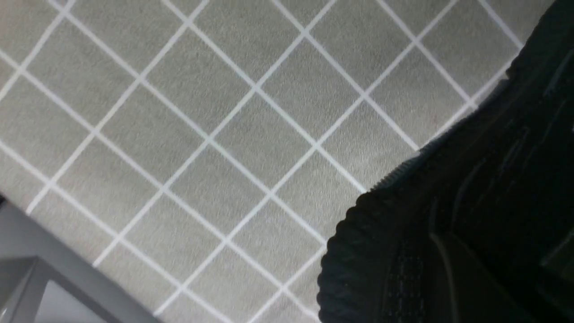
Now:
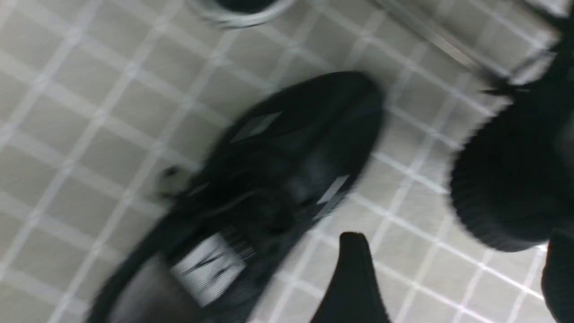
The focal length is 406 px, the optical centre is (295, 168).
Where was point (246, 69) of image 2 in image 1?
out of view
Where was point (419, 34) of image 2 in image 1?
out of view
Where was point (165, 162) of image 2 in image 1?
out of view
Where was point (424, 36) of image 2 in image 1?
out of view
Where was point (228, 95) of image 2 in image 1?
out of view
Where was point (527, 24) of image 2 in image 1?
out of view
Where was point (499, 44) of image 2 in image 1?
out of view
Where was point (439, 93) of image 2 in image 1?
out of view
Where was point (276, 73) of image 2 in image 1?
out of view
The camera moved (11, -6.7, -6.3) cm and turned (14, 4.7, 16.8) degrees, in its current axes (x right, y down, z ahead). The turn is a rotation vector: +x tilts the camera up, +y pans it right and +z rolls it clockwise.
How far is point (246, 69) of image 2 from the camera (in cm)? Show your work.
Match in image 1: out of view, so can't triangulate
Estimated depth: about 32.6 cm
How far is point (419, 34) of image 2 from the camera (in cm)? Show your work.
Match in image 1: out of view, so can't triangulate
Estimated depth: about 35.0 cm
